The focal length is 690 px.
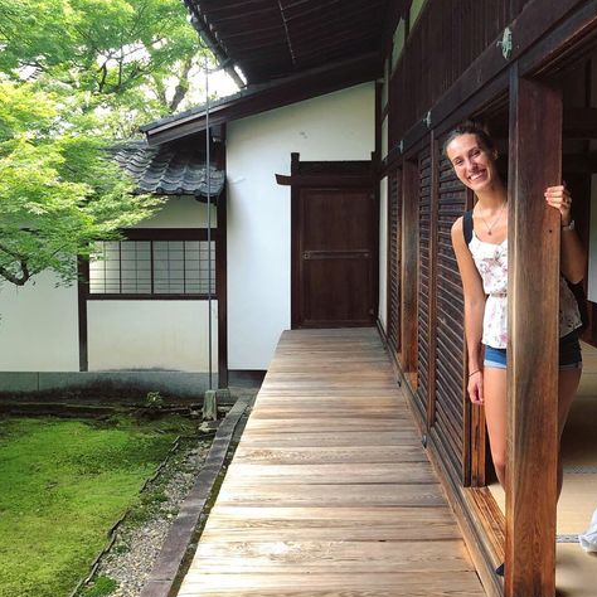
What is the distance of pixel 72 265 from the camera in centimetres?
778

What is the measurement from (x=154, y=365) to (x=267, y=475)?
5028 mm

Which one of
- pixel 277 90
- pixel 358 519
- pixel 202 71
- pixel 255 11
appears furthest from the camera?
pixel 202 71

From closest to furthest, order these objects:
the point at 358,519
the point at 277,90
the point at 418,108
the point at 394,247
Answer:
the point at 358,519 → the point at 418,108 → the point at 394,247 → the point at 277,90

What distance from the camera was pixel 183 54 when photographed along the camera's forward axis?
1400 cm

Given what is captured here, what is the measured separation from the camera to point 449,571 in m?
2.56

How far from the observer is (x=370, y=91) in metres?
7.87

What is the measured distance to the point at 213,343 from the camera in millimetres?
8251

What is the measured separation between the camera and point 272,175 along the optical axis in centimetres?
802

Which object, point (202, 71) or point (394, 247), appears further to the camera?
point (202, 71)

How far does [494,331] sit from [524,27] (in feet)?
3.02

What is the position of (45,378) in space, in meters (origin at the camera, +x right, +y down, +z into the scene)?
(-3.06, 0.97, 8.37)

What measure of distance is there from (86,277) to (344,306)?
310 centimetres

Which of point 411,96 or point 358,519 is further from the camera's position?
point 411,96

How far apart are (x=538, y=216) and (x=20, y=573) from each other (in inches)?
159

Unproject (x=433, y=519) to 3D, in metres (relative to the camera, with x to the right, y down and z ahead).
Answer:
(0.57, 0.94, 2.99)

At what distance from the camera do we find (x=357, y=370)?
5.92 meters

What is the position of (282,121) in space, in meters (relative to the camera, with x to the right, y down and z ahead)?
(-0.18, -2.04, 7.94)

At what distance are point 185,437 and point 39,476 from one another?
1.50m

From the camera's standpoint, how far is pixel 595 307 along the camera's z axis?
6020 mm

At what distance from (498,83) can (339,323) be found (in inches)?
240

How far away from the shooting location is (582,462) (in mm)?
3393
